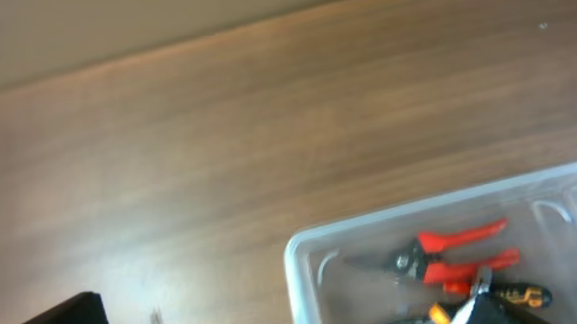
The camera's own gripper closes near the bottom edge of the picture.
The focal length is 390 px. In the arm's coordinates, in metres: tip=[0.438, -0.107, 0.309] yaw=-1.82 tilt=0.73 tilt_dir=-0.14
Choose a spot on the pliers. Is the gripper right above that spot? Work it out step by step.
Pliers: at (416, 262)
Going straight down, the gripper lands at: (322, 288)
Offset right in the image ≈ 0.096 m
Offset up in the image ≈ 0.025 m
Image right, in the arm's axes = (cos(yaw), sin(yaw)) = (cos(-1.82), sin(-1.82)) = (-0.247, -0.969)
Image up, in the arm's axes = (-sin(yaw), cos(yaw)) = (0.969, -0.247)
Move = offset right × image right + offset up × image up = 0.096 × (-0.247, -0.969) + 0.025 × (0.969, -0.247) = (0.001, -0.099) m
Target = tip + move = (0.438, -0.107) + (0.001, -0.099) = (0.439, -0.206) m
Length of the move = √(0.001² + (-0.099)²) = 0.099 m
Lined up (within 0.02 m)? 0.099 ≥ 0.02, so no
